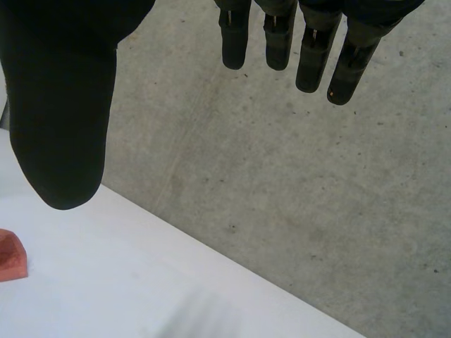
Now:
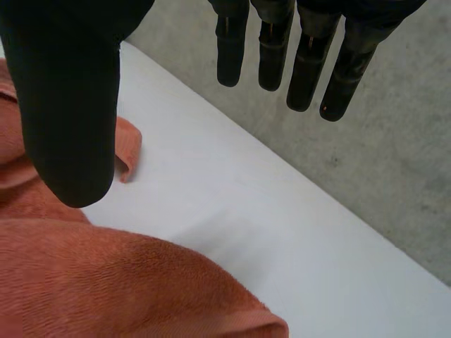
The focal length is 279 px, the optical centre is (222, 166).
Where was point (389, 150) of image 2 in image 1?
[274, 211]
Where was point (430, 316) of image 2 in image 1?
out of view
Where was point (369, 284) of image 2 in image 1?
out of view
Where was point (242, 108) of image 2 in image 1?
[138, 188]
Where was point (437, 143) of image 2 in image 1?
[308, 200]
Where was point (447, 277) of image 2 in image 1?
[343, 316]
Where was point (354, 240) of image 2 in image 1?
[260, 305]
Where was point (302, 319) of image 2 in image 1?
out of view
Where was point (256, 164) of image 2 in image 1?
[156, 247]
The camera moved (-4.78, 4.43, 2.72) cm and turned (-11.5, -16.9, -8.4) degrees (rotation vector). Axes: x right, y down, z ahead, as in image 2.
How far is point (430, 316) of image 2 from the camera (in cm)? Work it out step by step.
Same point in image 1: out of view, so can't triangulate
Depth ≈ 45.3 cm
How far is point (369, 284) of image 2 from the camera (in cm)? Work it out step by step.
Same point in image 1: out of view, so can't triangulate
Depth ≈ 44.8 cm
